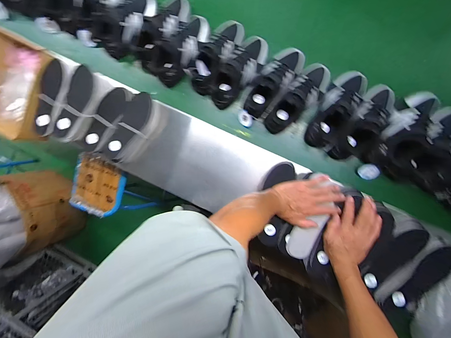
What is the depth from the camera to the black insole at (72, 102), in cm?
57.9
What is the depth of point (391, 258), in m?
0.528
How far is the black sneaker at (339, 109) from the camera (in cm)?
54.0
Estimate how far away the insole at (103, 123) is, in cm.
60.8
